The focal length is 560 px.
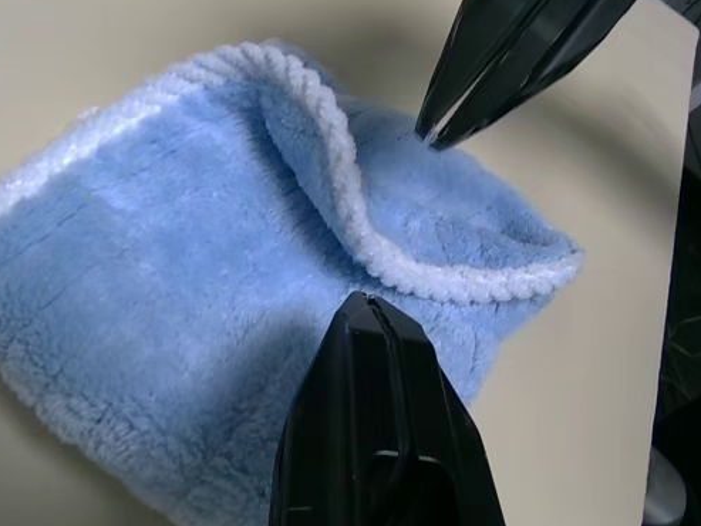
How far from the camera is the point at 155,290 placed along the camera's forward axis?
0.493ft

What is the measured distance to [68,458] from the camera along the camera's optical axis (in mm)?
145

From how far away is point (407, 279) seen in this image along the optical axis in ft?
0.53

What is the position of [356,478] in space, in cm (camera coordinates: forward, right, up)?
(7.6, 0.1, -3.0)

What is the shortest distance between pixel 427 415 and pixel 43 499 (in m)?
0.11

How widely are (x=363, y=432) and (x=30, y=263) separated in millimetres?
99

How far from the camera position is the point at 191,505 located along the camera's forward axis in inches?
4.86

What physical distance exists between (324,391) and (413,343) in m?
0.02

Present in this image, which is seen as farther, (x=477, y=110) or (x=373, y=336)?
(x=477, y=110)

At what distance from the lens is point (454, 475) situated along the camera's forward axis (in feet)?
0.26

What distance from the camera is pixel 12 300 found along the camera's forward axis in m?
0.13

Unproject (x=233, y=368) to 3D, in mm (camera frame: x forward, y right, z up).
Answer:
(137, -29, -26)

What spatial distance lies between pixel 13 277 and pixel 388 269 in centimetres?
9.7

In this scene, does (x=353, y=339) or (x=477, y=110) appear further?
(x=477, y=110)

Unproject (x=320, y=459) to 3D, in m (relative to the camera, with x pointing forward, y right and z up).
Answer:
(0.084, -0.005, -0.030)

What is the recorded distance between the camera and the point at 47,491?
0.14m

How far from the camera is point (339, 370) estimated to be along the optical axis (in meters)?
0.10

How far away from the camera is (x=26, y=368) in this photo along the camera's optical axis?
12.3 centimetres

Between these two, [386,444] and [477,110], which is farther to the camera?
[477,110]

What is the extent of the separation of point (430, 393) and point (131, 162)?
0.386 feet
